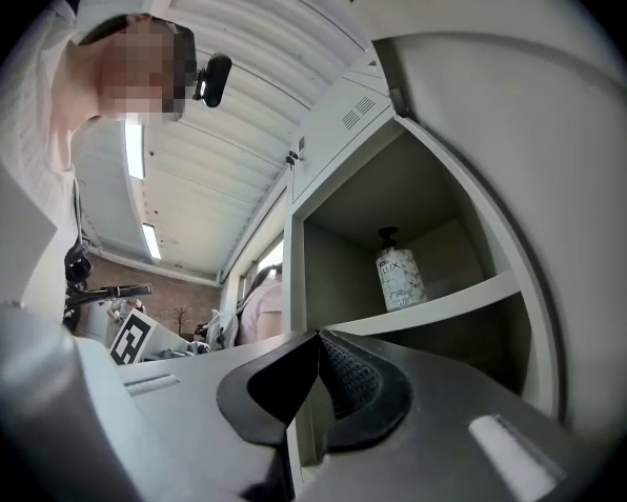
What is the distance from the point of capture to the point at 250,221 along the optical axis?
2399 mm

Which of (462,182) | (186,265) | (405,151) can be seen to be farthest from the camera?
(186,265)

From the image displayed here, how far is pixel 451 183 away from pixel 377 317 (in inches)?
10.10

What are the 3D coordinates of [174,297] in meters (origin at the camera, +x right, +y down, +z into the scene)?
(-3.637, 1.219, 3.336)

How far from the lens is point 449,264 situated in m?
0.368

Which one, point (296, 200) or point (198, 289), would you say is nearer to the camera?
point (296, 200)

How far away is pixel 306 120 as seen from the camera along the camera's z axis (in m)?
0.457

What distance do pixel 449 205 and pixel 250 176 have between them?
2014mm

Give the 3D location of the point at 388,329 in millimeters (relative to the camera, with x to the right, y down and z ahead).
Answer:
(83, 89, 157)

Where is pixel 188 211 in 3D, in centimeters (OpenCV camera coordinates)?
(-197.3, -62.0, 212.0)

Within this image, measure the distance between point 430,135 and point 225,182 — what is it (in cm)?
224.3

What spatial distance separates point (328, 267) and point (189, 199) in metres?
2.553

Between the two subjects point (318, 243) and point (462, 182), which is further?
point (318, 243)

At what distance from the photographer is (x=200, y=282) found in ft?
12.822

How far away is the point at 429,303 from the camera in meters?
0.133

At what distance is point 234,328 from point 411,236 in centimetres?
66.1

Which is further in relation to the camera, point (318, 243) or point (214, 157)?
point (214, 157)

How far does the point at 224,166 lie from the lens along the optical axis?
160.7 centimetres

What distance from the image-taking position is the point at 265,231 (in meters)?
2.316

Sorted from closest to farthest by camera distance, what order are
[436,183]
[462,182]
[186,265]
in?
1. [462,182]
2. [436,183]
3. [186,265]

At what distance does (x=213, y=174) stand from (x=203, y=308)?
3744 millimetres

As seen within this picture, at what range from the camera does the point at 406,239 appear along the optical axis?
472mm

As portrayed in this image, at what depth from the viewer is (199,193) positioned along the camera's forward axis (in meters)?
1.869
